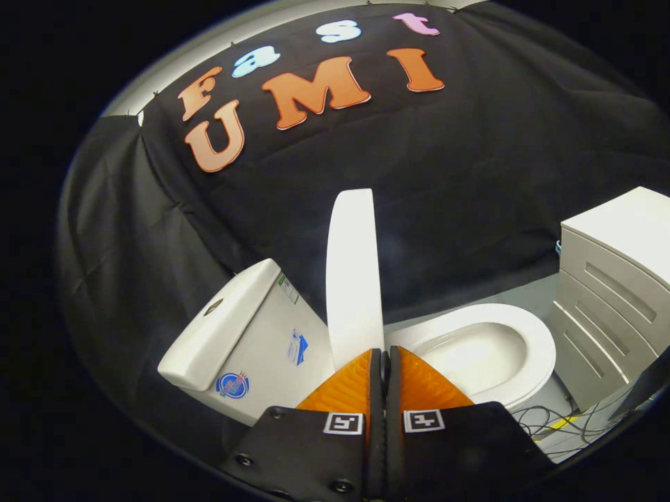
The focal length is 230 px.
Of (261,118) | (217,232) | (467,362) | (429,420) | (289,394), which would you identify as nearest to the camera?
(429,420)

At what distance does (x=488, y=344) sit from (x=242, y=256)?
1053 mm

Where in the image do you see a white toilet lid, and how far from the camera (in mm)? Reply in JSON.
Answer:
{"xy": [352, 271], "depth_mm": 151}

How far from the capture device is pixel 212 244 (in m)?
0.972

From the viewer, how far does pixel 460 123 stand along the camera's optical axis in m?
0.682

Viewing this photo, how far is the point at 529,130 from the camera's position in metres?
0.603

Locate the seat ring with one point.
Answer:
(537, 348)

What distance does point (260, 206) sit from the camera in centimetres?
93.1

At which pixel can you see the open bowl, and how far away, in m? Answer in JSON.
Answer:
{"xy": [475, 352], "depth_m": 0.423}

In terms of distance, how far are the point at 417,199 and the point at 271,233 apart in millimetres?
639

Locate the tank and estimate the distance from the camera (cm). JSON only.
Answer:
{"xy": [244, 335], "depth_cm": 27.7}

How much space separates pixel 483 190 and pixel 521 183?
21.6 centimetres

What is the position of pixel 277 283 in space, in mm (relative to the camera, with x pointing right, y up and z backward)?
(-113, -69, -427)

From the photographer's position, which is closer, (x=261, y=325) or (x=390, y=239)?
(x=261, y=325)

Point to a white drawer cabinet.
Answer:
[618,293]

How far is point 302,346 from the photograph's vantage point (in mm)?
382

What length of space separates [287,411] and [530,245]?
123.9 cm

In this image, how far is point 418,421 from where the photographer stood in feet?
0.178

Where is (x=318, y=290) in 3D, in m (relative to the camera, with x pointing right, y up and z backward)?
(-0.085, -0.219, -1.105)

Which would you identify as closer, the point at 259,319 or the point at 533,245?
the point at 259,319

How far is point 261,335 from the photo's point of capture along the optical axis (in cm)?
30.7

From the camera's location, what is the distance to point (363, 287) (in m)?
0.146
